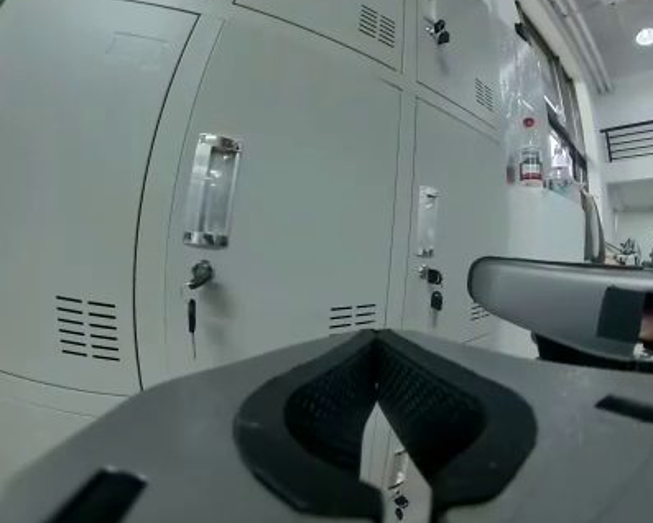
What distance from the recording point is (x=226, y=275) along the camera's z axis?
0.252 metres

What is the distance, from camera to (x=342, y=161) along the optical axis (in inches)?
11.21

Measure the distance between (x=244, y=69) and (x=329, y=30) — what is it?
14.0cm

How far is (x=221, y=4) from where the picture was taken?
0.192 meters

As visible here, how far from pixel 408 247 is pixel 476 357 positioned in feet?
0.899

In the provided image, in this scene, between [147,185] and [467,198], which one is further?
[467,198]

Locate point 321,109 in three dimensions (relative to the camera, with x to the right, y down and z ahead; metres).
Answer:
(-0.011, -0.181, 0.263)

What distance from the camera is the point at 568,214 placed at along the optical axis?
0.506m

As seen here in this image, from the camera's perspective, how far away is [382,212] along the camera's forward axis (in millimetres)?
316

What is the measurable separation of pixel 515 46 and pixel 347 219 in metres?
0.935

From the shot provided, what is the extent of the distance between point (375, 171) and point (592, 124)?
6354mm

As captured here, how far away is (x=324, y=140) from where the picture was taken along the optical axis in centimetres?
27.2

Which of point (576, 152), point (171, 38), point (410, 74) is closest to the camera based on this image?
point (171, 38)

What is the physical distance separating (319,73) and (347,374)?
0.319 metres

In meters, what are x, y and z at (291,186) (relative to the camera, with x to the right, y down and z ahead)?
(-0.039, -0.081, 0.265)

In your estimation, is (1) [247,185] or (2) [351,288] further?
(2) [351,288]

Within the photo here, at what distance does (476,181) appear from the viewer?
395 mm

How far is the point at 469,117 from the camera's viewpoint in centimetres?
37.3

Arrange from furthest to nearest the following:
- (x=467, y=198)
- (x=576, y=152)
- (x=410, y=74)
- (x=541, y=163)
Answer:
(x=576, y=152) → (x=541, y=163) → (x=467, y=198) → (x=410, y=74)

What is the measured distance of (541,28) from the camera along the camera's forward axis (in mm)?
2056

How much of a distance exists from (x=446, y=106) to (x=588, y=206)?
2228 millimetres

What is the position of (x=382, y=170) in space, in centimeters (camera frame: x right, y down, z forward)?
(7.3, -12.1, 30.9)

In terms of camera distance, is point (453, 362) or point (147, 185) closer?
point (453, 362)
